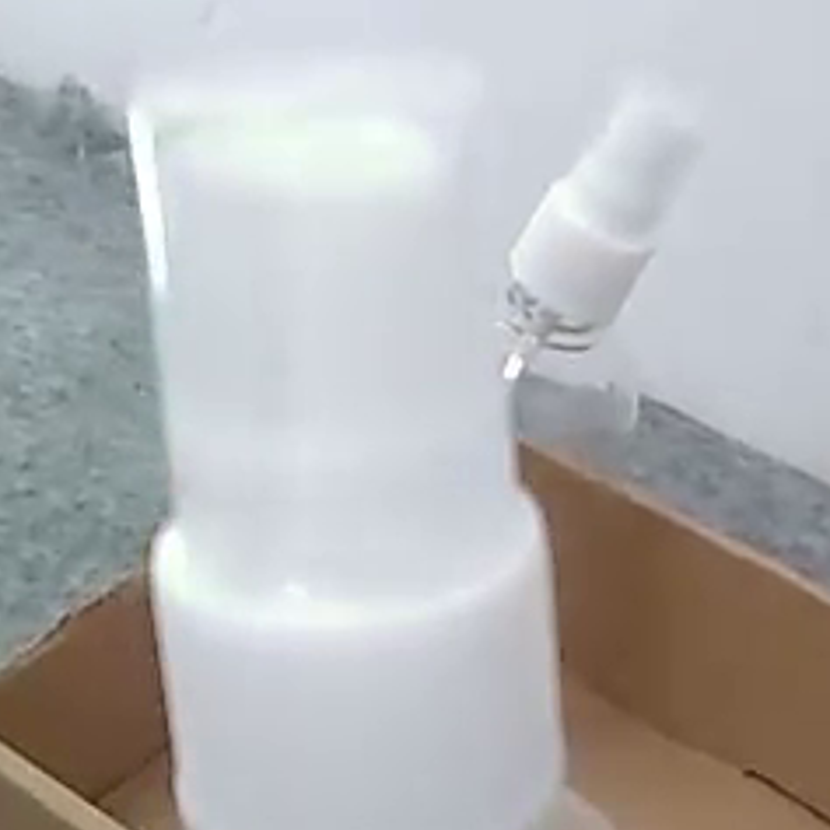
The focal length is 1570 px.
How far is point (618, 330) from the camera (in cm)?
51.6
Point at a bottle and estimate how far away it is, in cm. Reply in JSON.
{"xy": [586, 246], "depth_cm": 29.2}
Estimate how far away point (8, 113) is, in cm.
58.0
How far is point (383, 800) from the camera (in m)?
0.094
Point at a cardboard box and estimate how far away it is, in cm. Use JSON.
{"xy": [810, 765], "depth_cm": 36.1}
